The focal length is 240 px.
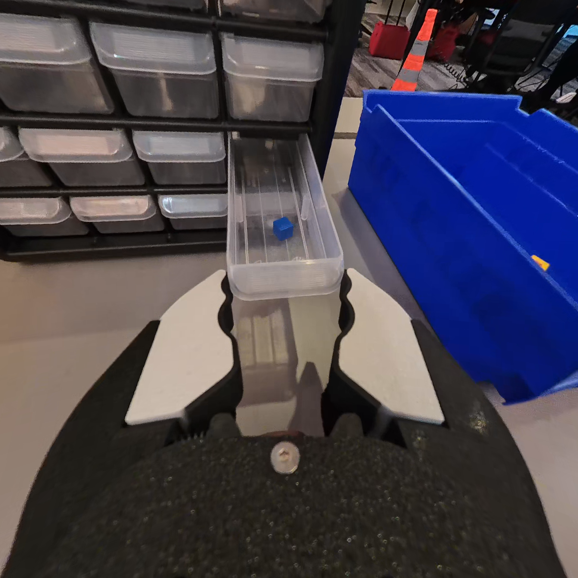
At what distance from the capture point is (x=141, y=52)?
118 millimetres

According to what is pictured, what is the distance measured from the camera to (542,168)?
27.5 centimetres

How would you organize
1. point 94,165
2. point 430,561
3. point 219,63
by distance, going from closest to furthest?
point 430,561, point 219,63, point 94,165

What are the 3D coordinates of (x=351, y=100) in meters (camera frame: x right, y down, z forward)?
(0.130, -0.392, 0.504)

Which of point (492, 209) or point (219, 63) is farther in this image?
point (492, 209)

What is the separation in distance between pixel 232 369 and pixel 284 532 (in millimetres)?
39

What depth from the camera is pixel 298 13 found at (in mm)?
124

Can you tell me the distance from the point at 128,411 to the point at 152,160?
0.156 m

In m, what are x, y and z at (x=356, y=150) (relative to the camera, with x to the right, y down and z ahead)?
(0.079, -0.163, 0.285)

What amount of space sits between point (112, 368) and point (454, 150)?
0.426 m

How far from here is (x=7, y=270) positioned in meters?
0.206

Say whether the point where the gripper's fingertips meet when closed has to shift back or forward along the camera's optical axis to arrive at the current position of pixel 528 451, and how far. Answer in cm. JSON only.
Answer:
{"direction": "forward", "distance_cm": 2.7}

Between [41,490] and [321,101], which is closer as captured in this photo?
[41,490]

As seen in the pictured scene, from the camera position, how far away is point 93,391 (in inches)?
2.58

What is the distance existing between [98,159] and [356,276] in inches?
6.75

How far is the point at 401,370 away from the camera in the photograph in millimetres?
71

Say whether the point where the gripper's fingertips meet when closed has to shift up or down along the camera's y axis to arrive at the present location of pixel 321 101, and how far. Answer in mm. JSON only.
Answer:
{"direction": "up", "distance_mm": 106}

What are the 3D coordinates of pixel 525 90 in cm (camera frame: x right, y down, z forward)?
(259.2, -218.3, 266.2)

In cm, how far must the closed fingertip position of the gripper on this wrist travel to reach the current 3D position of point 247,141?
10.4

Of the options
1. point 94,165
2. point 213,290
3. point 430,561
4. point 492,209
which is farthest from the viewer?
point 492,209

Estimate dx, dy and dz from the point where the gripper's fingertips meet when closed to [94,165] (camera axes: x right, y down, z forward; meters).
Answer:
(-0.130, -0.074, 0.021)

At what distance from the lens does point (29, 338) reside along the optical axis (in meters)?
0.177

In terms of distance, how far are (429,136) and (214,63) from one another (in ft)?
0.932

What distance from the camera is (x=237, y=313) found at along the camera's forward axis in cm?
20.7

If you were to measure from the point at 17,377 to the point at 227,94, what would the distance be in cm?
23.0

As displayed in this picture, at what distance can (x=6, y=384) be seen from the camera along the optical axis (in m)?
0.160

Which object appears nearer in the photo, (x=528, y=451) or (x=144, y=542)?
(x=144, y=542)
